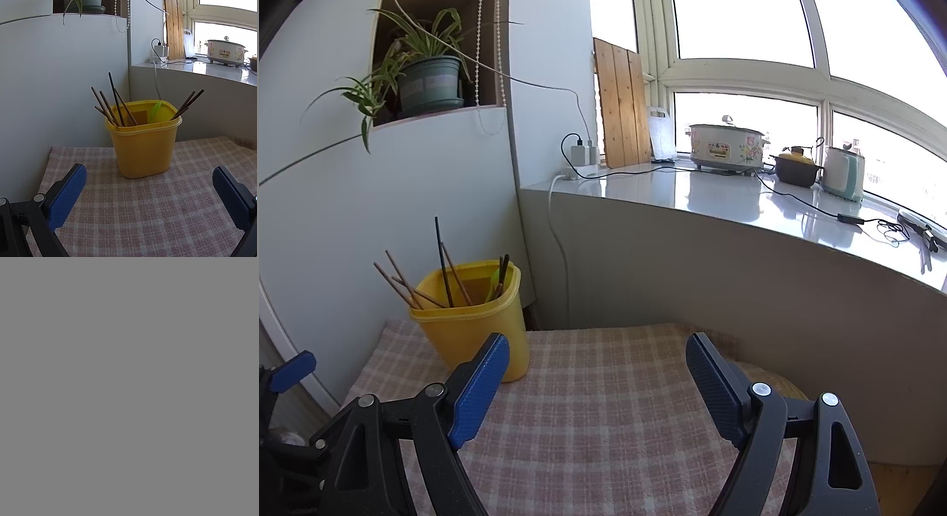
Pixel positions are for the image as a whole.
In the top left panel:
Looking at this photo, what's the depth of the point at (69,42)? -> About 351 mm.
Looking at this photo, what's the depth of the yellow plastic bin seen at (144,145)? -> About 277 mm.
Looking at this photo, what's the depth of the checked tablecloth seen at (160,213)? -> About 249 mm.
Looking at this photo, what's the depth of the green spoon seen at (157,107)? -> About 343 mm.
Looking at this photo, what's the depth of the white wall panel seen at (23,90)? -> About 297 mm.
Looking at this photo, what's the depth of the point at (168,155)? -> About 315 mm.
